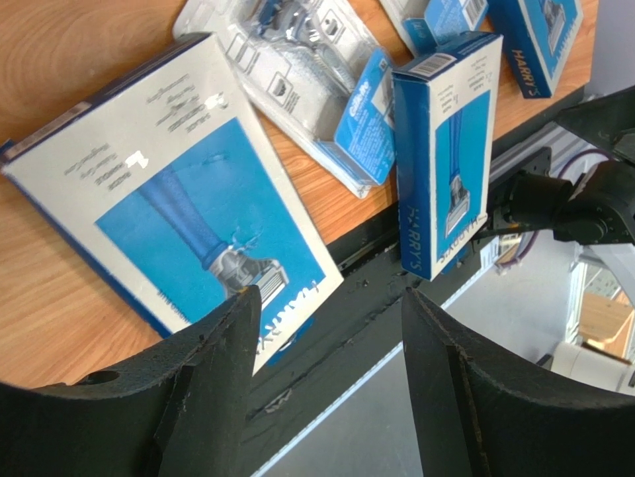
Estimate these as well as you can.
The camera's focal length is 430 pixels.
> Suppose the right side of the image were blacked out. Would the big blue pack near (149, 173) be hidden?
no
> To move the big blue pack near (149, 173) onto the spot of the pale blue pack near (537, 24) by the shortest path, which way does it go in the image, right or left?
right
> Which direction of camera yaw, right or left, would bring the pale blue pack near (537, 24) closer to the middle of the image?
right
